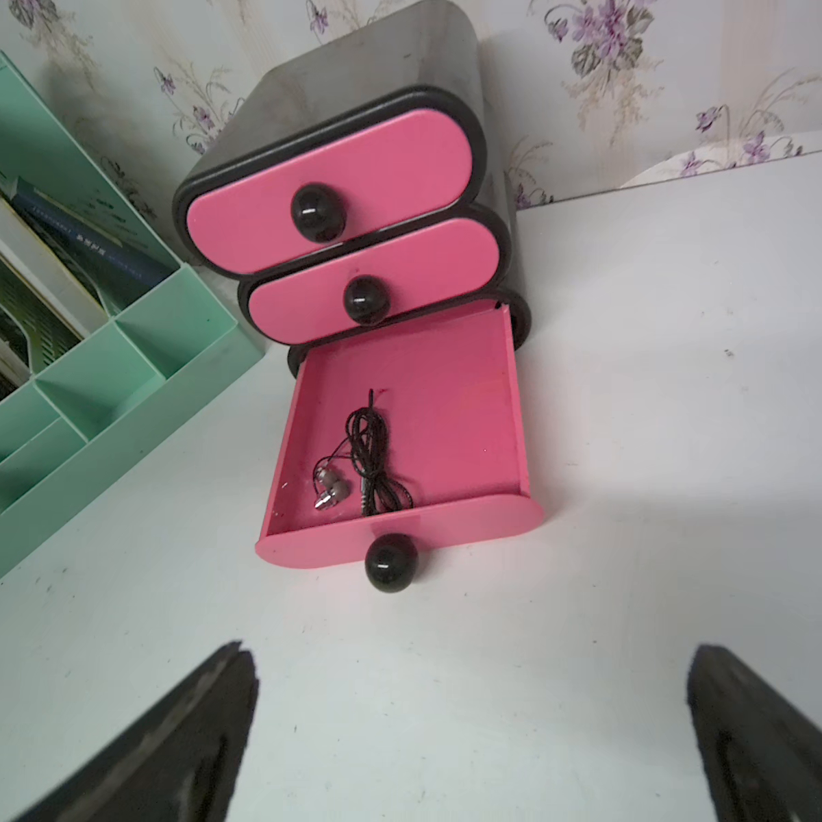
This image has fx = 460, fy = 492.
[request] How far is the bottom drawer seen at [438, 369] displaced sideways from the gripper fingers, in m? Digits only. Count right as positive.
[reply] -0.022
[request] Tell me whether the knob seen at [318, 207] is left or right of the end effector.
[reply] left
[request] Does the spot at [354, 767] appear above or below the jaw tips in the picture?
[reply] below
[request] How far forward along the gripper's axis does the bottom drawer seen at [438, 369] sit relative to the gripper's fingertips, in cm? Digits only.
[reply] 27.7
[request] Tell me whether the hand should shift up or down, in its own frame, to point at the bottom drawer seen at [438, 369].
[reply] down
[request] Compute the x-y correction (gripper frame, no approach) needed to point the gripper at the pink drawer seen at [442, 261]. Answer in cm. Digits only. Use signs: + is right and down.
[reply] [-1.5, -3.4]
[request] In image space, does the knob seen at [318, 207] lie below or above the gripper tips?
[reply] above
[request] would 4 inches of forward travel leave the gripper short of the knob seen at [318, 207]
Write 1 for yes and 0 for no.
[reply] 1
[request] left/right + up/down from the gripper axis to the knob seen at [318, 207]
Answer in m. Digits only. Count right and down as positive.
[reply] [-0.082, -0.067]
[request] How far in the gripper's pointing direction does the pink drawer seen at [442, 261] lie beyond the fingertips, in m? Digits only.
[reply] 0.246
